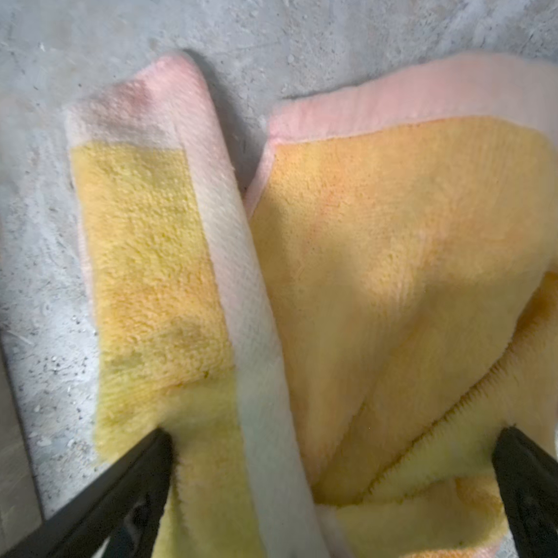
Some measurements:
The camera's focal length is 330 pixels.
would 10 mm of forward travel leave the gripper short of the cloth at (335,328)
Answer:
Yes
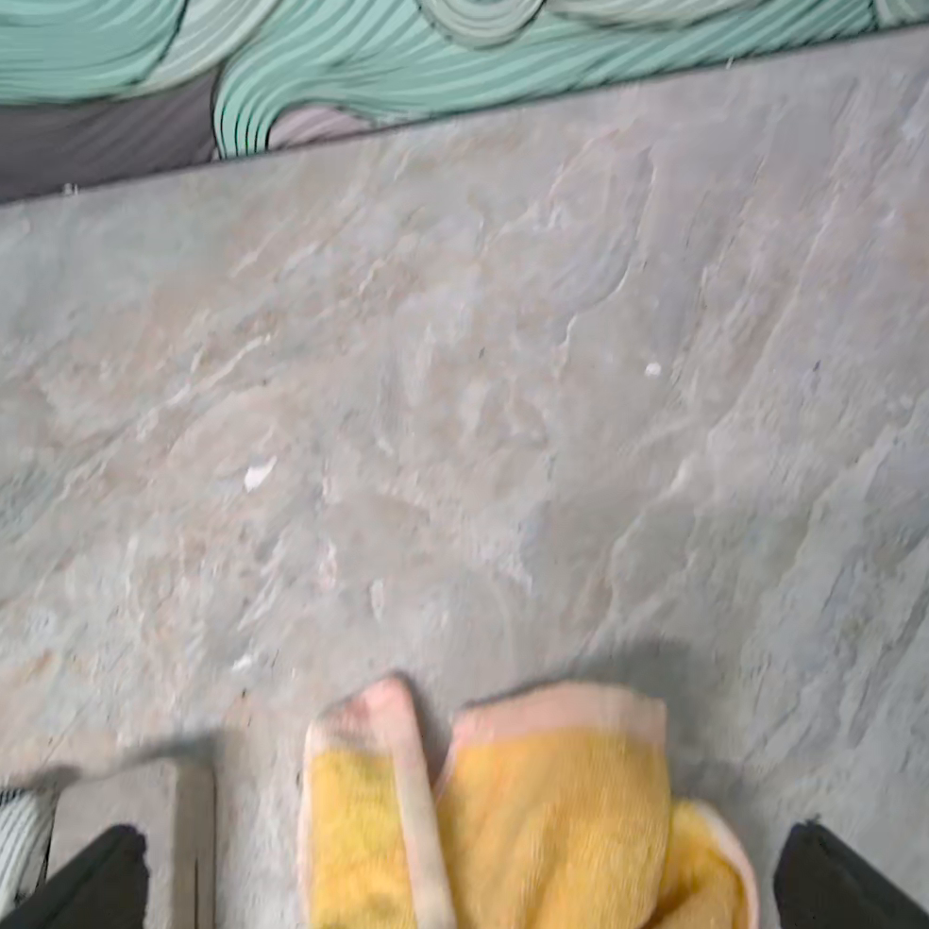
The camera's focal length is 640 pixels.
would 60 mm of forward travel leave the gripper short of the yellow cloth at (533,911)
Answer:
Yes
